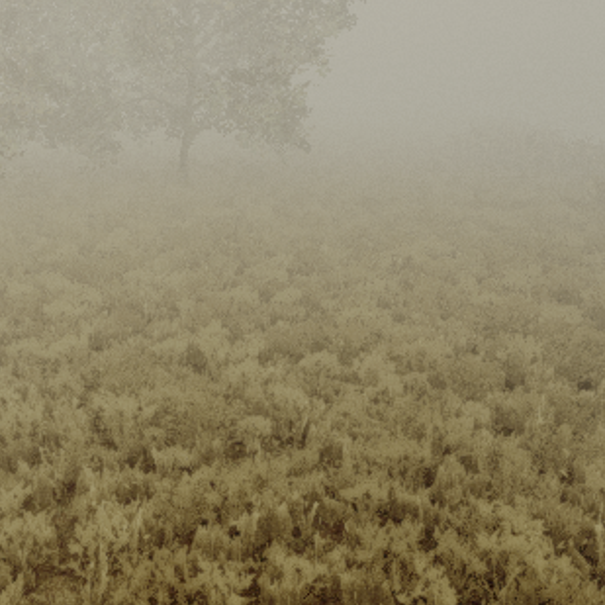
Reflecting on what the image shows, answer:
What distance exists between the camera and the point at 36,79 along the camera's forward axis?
51.7ft

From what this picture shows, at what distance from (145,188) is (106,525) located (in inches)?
581

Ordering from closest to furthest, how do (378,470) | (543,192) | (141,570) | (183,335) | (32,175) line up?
(141,570)
(378,470)
(183,335)
(32,175)
(543,192)

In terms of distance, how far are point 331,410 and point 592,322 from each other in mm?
5727

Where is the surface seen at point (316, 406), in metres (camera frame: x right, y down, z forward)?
(0.11, 1.14, 7.49)

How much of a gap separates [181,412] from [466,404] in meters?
3.31

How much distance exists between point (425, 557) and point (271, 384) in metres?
2.59

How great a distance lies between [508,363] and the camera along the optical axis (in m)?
9.23

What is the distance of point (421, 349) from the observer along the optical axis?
29.0ft

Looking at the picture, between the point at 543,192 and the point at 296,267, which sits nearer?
the point at 296,267

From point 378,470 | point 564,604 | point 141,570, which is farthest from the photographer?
point 378,470

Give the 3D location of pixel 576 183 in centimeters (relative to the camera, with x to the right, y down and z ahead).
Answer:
(1054, -485, 2576)

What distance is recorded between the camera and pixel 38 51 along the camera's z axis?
57.9ft

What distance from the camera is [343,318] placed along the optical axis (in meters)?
9.49

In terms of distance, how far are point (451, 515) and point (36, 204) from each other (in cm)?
1292

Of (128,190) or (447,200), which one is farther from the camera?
(447,200)

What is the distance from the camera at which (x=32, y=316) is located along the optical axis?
9.11 meters

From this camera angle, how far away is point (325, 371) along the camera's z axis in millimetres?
8255

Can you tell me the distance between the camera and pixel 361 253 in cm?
1336

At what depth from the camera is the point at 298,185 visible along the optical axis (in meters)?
21.0

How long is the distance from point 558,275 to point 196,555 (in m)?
9.67

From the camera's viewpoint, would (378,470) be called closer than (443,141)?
Yes

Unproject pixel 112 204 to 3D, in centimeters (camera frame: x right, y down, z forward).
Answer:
(-534, -276, 1678)
